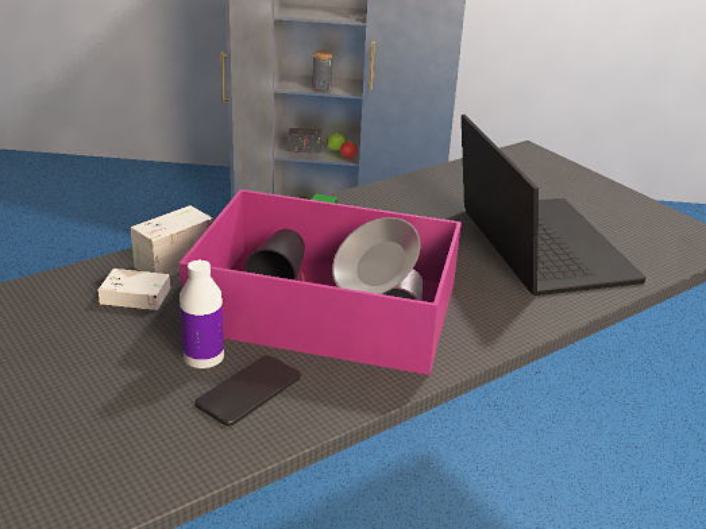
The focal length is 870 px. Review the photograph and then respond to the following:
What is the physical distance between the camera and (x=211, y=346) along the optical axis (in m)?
1.239

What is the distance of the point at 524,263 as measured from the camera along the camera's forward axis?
1.462 m

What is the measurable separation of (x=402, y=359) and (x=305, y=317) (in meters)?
0.153

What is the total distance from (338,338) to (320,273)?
24.1 centimetres

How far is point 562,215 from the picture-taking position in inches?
66.84

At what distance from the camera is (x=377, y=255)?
4.512 feet

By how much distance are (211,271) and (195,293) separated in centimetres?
7.2

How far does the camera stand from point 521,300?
4.748 ft

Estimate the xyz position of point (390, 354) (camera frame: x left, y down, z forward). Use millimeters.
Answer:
(-55, 130, 1260)

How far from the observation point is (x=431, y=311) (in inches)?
47.54

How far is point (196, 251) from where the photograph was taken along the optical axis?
4.313 feet

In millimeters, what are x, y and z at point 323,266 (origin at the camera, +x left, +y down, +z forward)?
(51, 4, 1508)

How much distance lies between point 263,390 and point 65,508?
11.89 inches

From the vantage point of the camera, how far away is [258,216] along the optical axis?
1.500m
